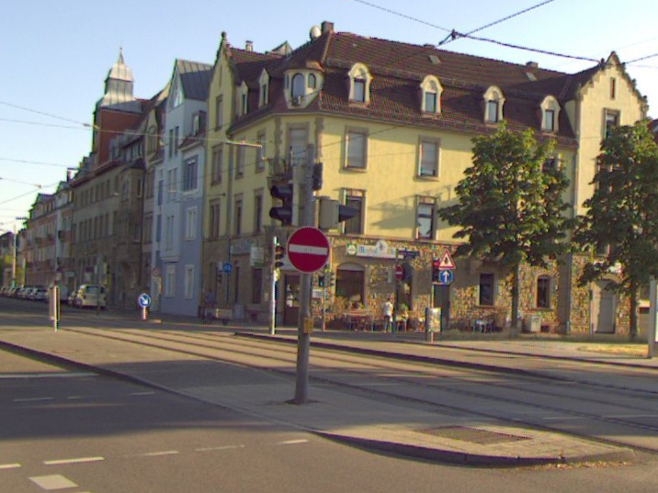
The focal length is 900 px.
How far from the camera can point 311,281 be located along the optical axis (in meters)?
49.5

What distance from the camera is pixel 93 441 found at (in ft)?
27.1

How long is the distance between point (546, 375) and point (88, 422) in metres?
10.2

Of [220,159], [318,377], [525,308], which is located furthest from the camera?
[220,159]

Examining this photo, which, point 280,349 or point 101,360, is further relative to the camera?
point 280,349

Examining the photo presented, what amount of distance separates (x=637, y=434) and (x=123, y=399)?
6.02 metres

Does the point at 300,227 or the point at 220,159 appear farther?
the point at 220,159

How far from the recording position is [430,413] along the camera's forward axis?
9.92m

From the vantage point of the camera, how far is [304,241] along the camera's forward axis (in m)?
11.9

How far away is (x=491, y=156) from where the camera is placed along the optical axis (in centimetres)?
3849

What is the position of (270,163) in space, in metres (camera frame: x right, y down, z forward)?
(-3.18, -4.34, 50.45)

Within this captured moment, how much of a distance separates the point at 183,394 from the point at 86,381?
222 centimetres

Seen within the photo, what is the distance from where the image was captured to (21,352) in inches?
720

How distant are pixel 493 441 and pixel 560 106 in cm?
5212

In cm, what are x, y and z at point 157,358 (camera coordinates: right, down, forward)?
(-300, 190, 1603)

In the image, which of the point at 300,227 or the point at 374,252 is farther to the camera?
the point at 374,252

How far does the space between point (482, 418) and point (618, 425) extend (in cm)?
165

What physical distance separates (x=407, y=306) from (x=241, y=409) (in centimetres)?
4070

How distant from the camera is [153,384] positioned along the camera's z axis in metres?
12.8

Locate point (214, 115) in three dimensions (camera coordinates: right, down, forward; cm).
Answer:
(-736, -818, 5986)

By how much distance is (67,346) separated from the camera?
18.4m

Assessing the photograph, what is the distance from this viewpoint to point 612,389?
1445 centimetres

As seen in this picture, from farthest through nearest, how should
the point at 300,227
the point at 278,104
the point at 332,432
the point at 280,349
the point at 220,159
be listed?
1. the point at 220,159
2. the point at 278,104
3. the point at 280,349
4. the point at 300,227
5. the point at 332,432
